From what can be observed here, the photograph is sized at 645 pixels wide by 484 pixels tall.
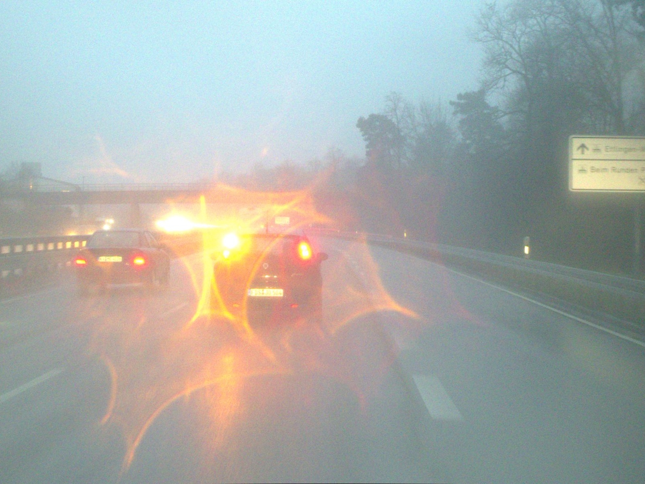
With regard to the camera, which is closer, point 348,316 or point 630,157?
point 348,316

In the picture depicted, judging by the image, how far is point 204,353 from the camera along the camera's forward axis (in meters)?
19.1

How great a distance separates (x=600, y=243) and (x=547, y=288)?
213cm

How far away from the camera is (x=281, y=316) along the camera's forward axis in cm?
1903

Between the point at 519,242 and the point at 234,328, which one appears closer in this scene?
the point at 234,328

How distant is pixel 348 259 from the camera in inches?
753

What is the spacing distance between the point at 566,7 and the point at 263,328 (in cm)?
2632

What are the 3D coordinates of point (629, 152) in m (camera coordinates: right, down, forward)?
(9.55, -2.76, 42.88)

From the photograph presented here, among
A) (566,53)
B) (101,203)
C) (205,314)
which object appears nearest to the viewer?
(205,314)

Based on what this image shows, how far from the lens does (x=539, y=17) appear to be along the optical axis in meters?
42.8

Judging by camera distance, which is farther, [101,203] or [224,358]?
[101,203]

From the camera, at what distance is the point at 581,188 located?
43.0 m

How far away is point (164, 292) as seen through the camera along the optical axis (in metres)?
28.2

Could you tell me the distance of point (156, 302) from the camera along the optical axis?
28.2 meters

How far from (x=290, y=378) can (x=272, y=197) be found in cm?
249

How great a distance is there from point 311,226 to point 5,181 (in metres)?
11.9

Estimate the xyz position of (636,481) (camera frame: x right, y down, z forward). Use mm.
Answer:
(9670, 7320, 42512)

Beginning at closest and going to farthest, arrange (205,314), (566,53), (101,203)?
(205,314)
(101,203)
(566,53)

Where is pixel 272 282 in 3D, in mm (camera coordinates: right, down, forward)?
(-688, 558, 19063)

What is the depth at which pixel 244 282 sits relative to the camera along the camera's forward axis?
749 inches

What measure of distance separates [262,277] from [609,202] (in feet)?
84.8

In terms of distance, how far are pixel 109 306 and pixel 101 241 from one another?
4.37 ft

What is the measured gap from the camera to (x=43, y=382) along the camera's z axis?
42.9 ft
